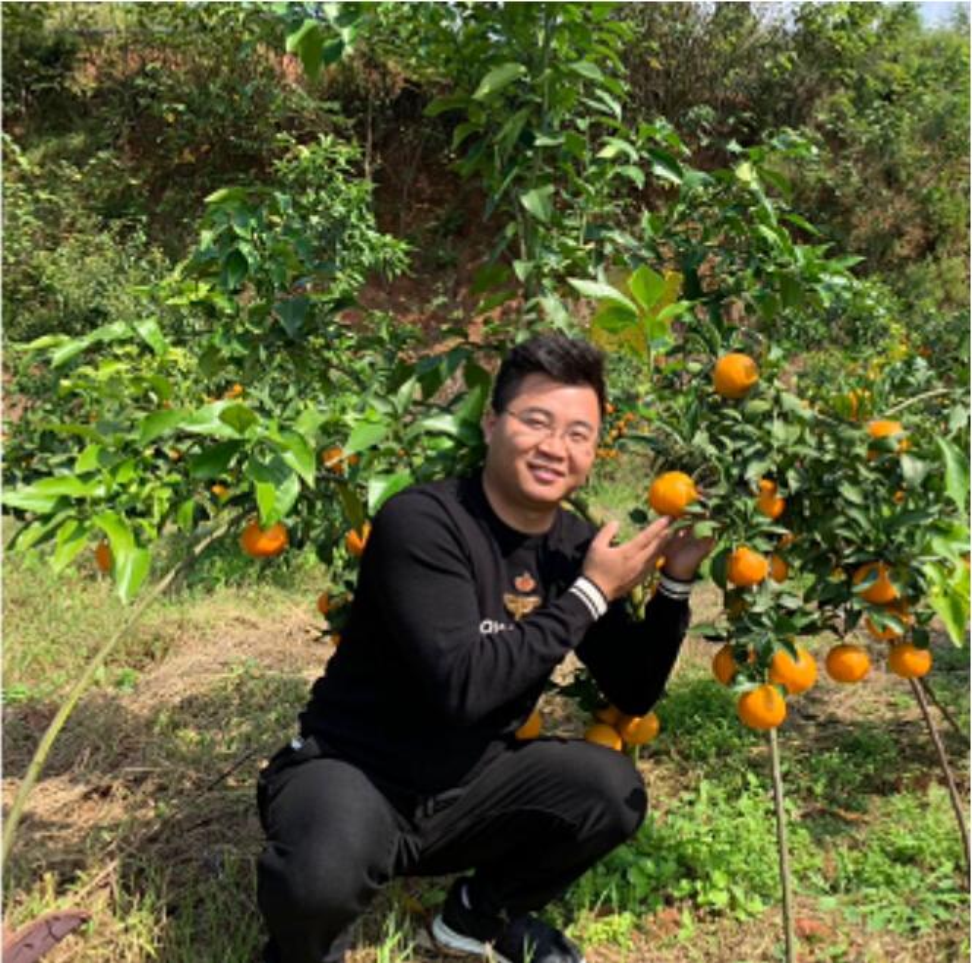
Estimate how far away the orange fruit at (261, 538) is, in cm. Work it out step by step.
Endpoints: (240, 539), (289, 539)
Actual size ≈ 7.6 cm
Size in the image = 289 - 240 = 49 px
Focal length ≈ 950 px
Distance = focal length × actual size / size in the image = 950 × 7.6 / 49 = 147.3 cm
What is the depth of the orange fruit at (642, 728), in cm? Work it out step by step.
Endpoints: (619, 729), (659, 729)
Actual size ≈ 7.6 cm
Size in the image = 659 - 619 = 40 px
Distance = focal length × actual size / size in the image = 950 × 7.6 / 40 = 180.5 cm
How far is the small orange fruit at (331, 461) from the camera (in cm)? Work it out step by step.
Endpoints: (335, 446), (335, 473)
Actual size ≈ 4.3 cm
Size in the image = 473 - 446 = 27 px
Distance = focal length × actual size / size in the image = 950 × 4.3 / 27 = 151.3 cm
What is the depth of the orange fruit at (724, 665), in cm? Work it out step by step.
Endpoints: (719, 649), (729, 685)
Actual size ≈ 5.6 cm
Size in the image = √((729 - 719)² + (685 - 649)²) = 37 px
Distance = focal length × actual size / size in the image = 950 × 5.6 / 37 = 143.8 cm
